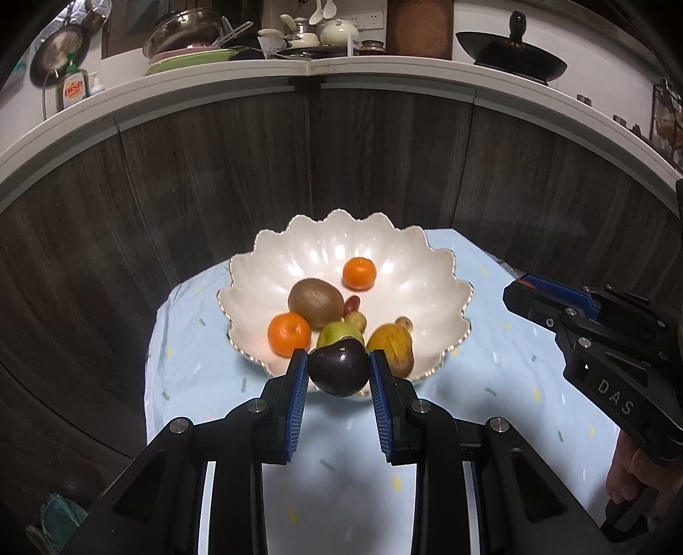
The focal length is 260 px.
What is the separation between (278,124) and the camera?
48.6 centimetres

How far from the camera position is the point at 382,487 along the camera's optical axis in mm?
182

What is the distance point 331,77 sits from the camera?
44.5cm

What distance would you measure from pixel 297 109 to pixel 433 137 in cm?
32.0

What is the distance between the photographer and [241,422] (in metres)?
0.069

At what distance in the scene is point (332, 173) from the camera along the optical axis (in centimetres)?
61.3

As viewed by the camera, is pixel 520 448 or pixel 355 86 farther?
pixel 355 86

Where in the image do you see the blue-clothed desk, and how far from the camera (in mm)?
[491, 376], 258 mm

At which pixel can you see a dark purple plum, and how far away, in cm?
[340, 370], 11.0 cm

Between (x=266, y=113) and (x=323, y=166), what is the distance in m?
0.211

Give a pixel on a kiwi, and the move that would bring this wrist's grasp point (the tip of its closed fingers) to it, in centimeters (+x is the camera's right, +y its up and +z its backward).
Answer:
(315,302), offset (-2.4, 2.2, -14.9)

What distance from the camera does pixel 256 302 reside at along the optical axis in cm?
30.7

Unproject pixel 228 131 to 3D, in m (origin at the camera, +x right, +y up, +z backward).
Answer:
(-0.207, 0.300, -0.397)

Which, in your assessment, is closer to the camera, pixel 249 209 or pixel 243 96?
pixel 243 96

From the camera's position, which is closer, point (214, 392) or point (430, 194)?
point (214, 392)

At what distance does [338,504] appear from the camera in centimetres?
17.0

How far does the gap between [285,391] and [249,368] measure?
0.666 feet

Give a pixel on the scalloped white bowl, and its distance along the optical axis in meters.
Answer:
[410, 261], 0.359 meters

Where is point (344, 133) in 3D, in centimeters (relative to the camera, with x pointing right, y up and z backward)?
(1.4, 35.9, -52.3)

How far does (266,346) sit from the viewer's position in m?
0.266

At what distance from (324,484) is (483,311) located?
0.297 meters
